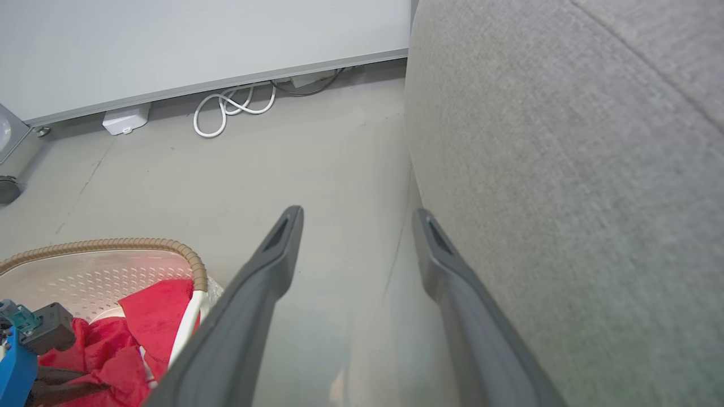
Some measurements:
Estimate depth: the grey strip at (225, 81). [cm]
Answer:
60.0 centimetres
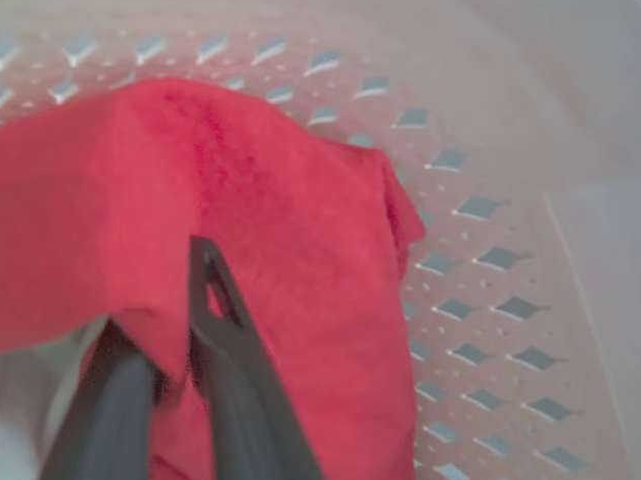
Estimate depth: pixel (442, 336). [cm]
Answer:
14.0 centimetres
